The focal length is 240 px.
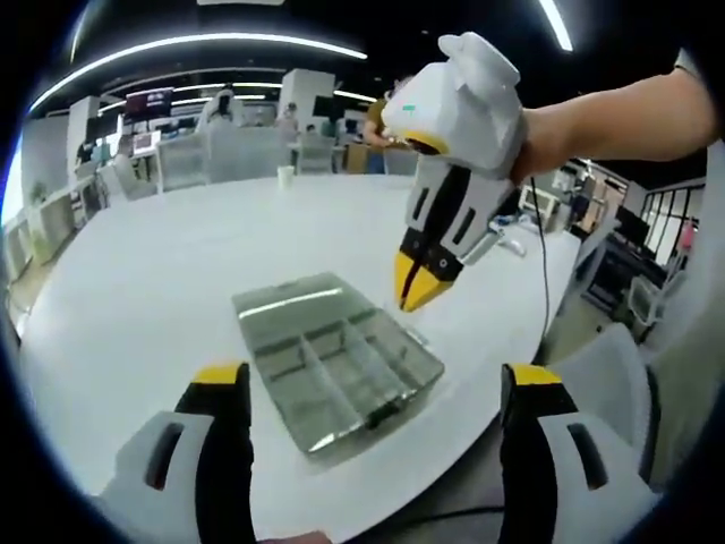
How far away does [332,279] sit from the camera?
0.37 m

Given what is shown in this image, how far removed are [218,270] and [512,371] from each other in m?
0.45

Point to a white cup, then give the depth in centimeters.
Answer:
(286, 176), 85.7 centimeters

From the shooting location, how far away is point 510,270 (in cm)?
55.8

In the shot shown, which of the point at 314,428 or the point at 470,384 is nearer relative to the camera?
the point at 314,428

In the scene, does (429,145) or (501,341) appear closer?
(429,145)

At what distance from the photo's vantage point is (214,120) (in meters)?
1.56

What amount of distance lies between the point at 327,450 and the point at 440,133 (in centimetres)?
25.9

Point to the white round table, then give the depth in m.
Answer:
(170, 261), 0.360 m

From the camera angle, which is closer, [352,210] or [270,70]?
[352,210]

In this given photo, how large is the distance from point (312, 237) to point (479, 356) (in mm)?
418

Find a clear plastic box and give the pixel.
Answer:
[340, 374]

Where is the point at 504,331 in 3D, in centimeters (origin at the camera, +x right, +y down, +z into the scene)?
(22.4, 11.4, 35.5)

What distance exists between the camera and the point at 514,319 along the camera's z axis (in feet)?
1.27

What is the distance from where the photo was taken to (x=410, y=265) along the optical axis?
7.35 inches

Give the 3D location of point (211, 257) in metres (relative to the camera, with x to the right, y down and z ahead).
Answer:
(-0.320, -0.013, 0.399)

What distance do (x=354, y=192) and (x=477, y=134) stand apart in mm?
876

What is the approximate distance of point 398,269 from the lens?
198mm

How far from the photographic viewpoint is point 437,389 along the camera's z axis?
0.830 ft

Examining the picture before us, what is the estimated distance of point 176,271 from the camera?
0.34 meters
